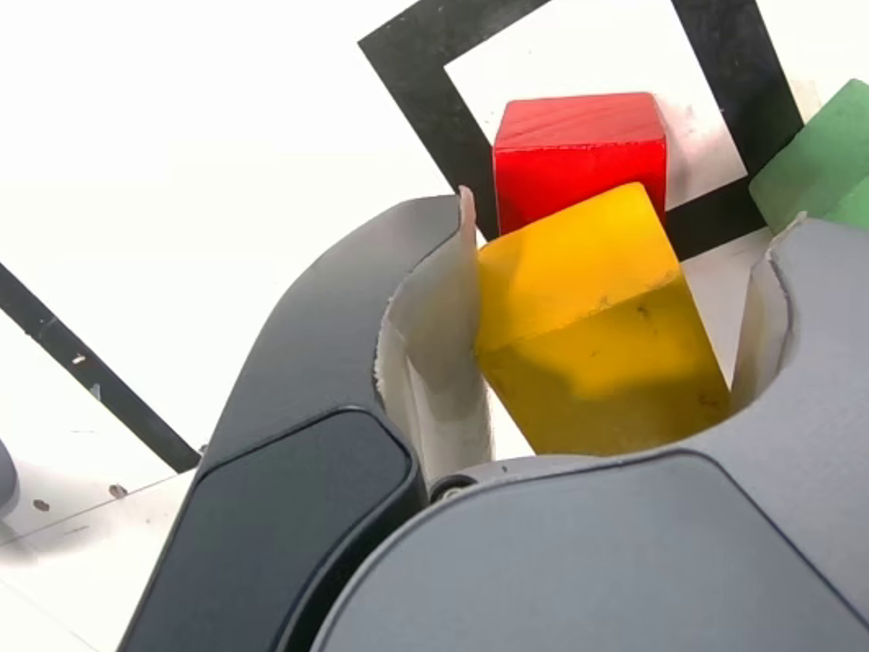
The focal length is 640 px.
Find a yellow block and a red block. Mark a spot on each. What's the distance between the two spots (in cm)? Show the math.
Yellow block: at (593, 353), depth ≈ 11.2 cm
Red block: at (565, 149), depth ≈ 14.6 cm
Gap in the image plane ≈ 4.2 cm
Depth gap = 14.6 - 11.2 = 3.4 cm
Total distance = √(gap in the image plane² + depth gap²) = √(4.2² + 3.4²) = 5.4 cm
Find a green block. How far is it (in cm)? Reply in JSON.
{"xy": [866, 166], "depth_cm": 14.2}
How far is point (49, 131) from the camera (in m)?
0.210
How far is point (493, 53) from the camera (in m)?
0.177
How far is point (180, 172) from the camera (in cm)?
21.0
